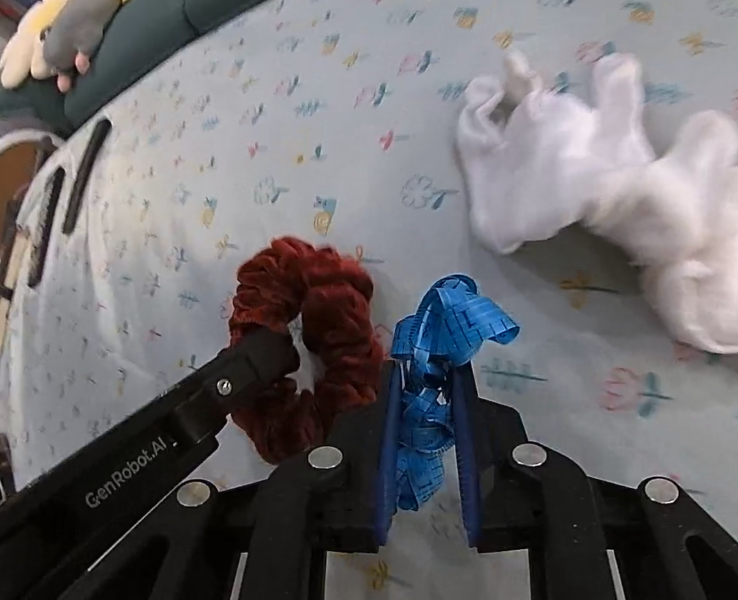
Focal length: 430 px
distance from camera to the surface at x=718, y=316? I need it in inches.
Approximately 3.7 inches

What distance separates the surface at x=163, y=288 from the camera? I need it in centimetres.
Approximately 26.9 centimetres

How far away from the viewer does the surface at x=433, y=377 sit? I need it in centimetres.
Approximately 11.5 centimetres

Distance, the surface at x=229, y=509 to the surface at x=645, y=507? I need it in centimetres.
Approximately 7.7 centimetres

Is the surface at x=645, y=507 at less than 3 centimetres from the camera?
No

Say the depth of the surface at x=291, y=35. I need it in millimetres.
Approximately 282 millimetres

